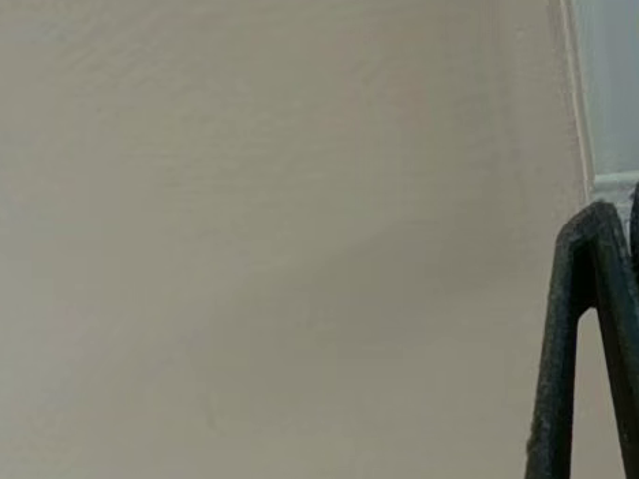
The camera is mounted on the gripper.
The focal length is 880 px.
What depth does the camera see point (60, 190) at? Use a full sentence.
In this image, the depth of point (60, 190) is roughly 16.4 centimetres.

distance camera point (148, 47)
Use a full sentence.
The range from the camera to point (148, 47) is 14.6 centimetres.

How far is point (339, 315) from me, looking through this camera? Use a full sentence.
Seen from the camera, point (339, 315) lies at a depth of 15.7 centimetres.

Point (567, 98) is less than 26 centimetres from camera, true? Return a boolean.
True

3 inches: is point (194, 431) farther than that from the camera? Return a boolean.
True

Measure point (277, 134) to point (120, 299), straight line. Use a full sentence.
From point (277, 134) to point (120, 299) it is 4.8 centimetres.

